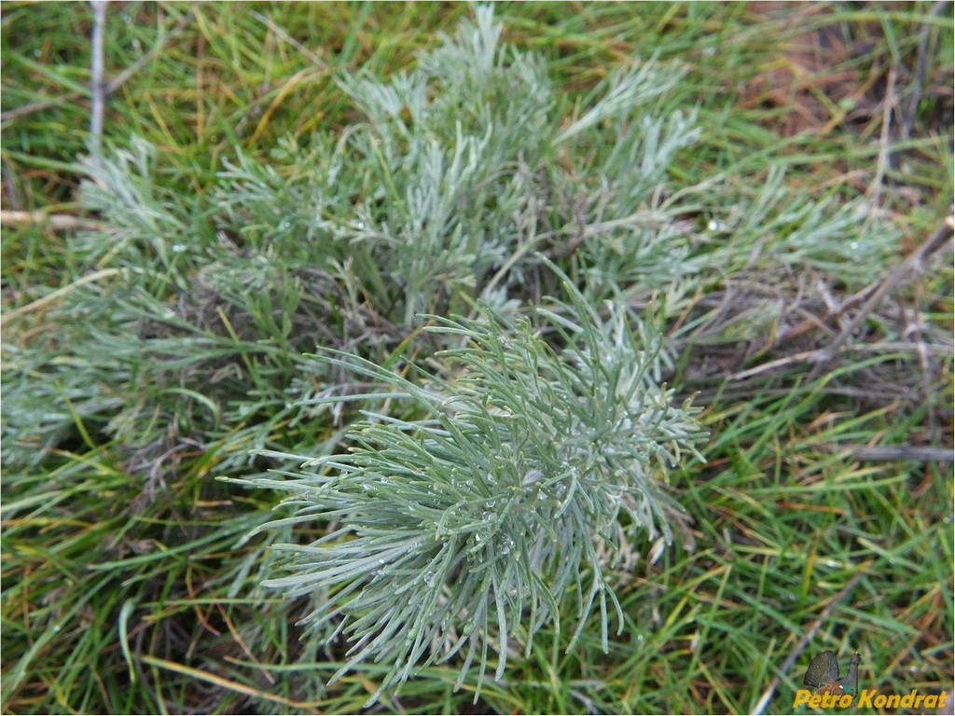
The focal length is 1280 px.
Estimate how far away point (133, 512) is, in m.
0.441
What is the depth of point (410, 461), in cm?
34.0
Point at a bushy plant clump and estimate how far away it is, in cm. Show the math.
Position in the image: (489, 488)
Endpoints: (313, 626), (657, 359)
Size in pixels = √((657 − 313)² + (626 − 359)²) = 435 px
Actual size ≈ 12.0 cm
Depth = focal length × actual size / size in pixels = 1280 × 12.0 / 435 = 35.3 cm
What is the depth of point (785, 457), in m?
0.477
